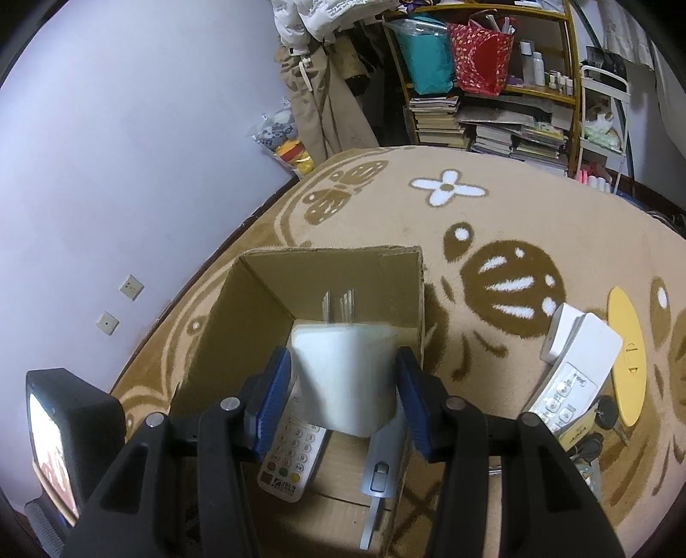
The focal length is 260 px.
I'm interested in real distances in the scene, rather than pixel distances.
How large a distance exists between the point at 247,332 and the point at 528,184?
0.402m

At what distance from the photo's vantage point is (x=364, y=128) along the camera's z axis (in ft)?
3.087

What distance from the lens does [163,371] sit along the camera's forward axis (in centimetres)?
31.5

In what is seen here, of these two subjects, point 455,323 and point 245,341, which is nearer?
point 245,341

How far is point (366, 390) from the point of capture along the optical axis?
101mm

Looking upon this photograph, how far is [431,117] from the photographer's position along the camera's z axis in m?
0.828

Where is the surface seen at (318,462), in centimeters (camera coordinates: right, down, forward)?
(-1.9, 14.9, 18.5)

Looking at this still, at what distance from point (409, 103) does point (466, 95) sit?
230 mm

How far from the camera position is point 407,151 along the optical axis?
0.443m

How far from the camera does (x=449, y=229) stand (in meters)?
0.283

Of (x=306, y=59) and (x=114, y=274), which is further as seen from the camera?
(x=114, y=274)

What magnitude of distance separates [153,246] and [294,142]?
0.741m

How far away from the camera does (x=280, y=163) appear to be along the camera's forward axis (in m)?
1.164

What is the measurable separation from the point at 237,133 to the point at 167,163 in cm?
33.4

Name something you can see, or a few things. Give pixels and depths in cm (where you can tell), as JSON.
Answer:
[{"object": "patterned rug", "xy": [493, 205], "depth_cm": 28.5}, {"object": "white handset-like remote", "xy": [570, 377]}, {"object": "white plug adapter", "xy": [345, 377], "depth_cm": 10.2}, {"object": "cardboard box", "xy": [343, 274], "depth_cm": 18.7}]

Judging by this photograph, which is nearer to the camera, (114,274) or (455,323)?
(455,323)

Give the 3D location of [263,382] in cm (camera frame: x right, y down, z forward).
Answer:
(-2.8, 3.5, 8.9)

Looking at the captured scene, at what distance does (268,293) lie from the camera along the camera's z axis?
23.3 centimetres
